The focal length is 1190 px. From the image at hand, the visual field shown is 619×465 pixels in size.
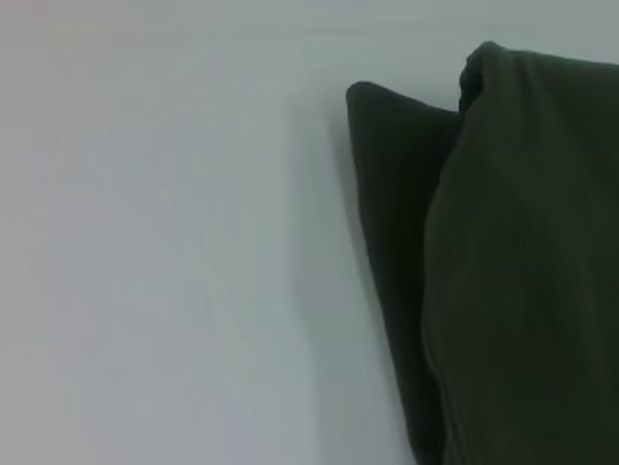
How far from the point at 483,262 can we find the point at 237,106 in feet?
0.262

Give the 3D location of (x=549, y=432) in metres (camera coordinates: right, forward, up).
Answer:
(0.053, 0.261, -0.045)

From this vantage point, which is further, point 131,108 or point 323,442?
point 131,108

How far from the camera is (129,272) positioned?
27.6 cm

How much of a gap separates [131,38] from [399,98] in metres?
0.074

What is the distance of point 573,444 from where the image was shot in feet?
0.852

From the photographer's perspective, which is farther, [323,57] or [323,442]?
[323,57]

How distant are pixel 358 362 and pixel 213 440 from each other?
0.039 meters

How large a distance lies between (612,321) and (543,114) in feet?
0.220

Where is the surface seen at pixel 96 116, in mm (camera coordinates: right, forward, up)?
(-53, 306, 29)

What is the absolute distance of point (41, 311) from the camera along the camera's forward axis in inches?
10.50

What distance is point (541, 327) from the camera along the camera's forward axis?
276 millimetres

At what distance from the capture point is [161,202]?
29.1 cm

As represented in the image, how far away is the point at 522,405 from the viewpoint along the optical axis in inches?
10.40

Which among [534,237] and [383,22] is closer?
[534,237]

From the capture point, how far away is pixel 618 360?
276 millimetres

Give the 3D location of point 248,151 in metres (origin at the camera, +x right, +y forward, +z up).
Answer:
(-0.015, 0.306, 0.021)

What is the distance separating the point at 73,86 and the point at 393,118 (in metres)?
0.083

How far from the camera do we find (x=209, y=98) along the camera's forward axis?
317mm

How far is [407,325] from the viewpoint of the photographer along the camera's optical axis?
277mm

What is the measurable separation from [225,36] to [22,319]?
0.354 feet
